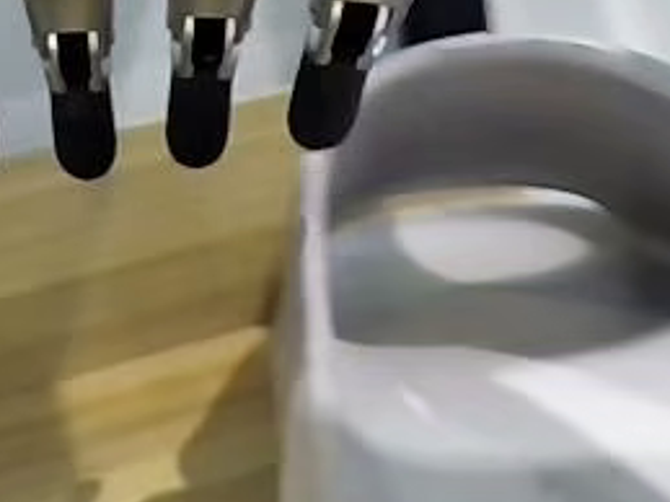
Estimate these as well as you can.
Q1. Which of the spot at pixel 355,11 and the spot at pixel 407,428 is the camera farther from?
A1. The spot at pixel 407,428.

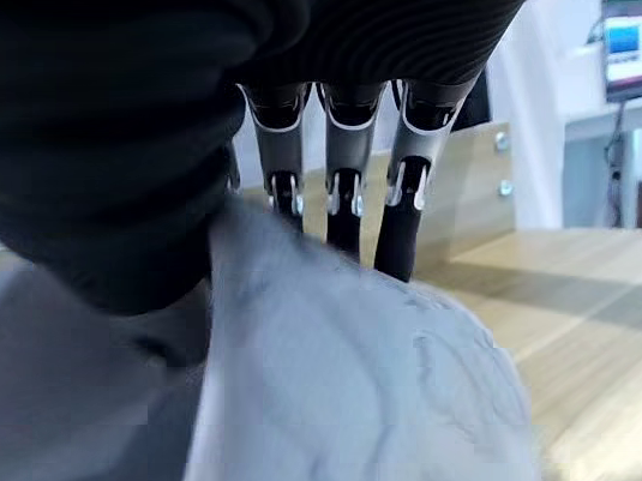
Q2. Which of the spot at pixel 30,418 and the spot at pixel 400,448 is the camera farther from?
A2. The spot at pixel 30,418.

